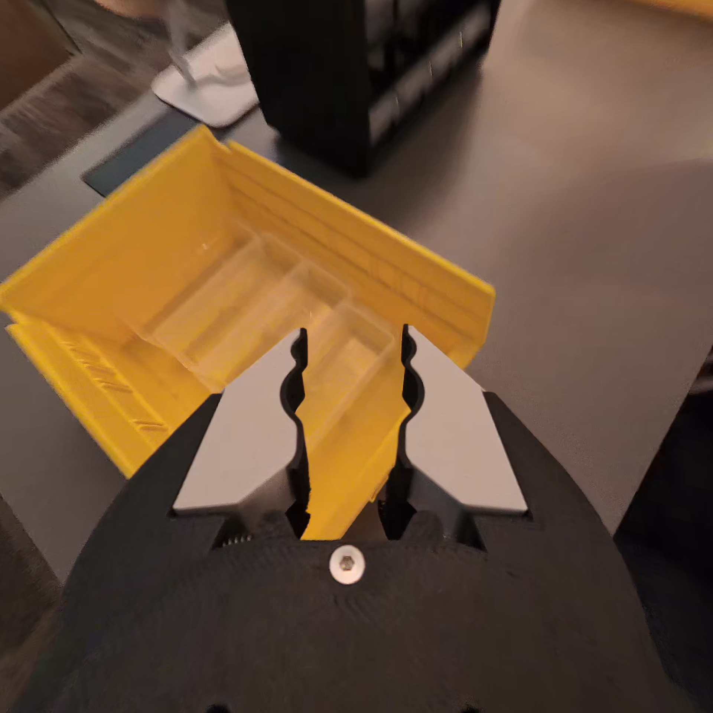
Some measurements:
Operator: How far away from the viewer does the black cabinet @ column 328, row 77 sit? Report lengths in cm. No need to be exact.
Robot: 27 cm
Operator: The spot at column 365, row 700 further away than the spot at column 306, row 400? Yes or no?
Robot: no
Operator: Along the viewing direction, how far away is the spot at column 181, row 162? Report lengths in cm. No need to be exact.
Robot: 25 cm
Operator: distance from camera to the spot at column 606, row 23? Report lengths in cm. No need to be exact.
Robot: 41 cm
